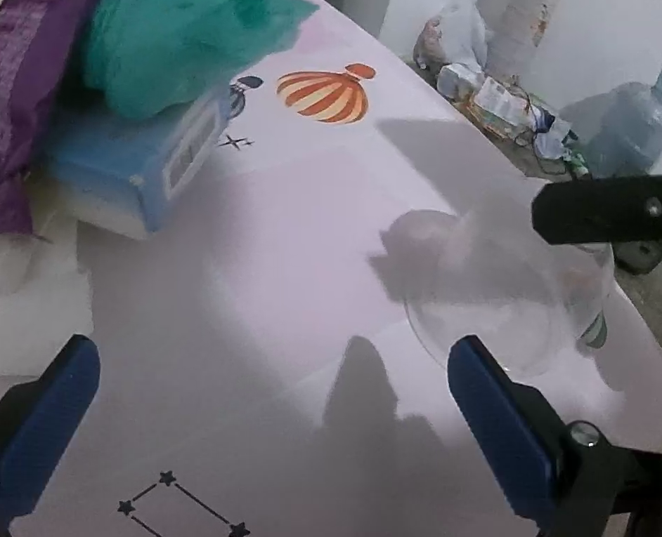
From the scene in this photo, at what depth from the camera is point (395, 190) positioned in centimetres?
21.1

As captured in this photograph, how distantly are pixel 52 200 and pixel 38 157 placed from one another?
0.064ft

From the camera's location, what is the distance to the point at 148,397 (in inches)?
4.75

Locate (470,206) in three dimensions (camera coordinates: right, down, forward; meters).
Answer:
(0.075, -0.032, 0.221)

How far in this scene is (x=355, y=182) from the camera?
208mm

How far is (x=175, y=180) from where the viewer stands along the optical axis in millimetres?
136

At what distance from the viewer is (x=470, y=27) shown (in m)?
1.330

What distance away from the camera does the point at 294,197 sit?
0.191 meters

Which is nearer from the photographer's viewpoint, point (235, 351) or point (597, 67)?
point (235, 351)

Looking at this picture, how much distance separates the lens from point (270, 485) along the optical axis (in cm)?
11.5

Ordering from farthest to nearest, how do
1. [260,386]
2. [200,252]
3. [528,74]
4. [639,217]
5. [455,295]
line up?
[528,74] → [455,295] → [200,252] → [260,386] → [639,217]

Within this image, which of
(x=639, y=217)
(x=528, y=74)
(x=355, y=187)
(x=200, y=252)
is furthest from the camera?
(x=528, y=74)

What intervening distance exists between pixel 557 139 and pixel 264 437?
144.8 cm

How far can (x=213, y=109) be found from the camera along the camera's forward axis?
0.488 ft

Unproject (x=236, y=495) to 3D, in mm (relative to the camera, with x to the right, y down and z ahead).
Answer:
(-25, 66, 111)

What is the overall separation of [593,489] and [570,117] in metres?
1.715

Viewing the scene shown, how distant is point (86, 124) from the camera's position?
112 millimetres

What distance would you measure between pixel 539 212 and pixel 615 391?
116mm

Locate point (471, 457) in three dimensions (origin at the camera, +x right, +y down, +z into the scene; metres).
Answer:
(0.051, 0.066, 0.136)

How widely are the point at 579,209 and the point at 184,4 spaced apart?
0.406 feet

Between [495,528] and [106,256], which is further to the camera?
[106,256]

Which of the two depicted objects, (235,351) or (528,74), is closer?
(235,351)

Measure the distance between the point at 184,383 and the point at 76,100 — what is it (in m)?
0.098
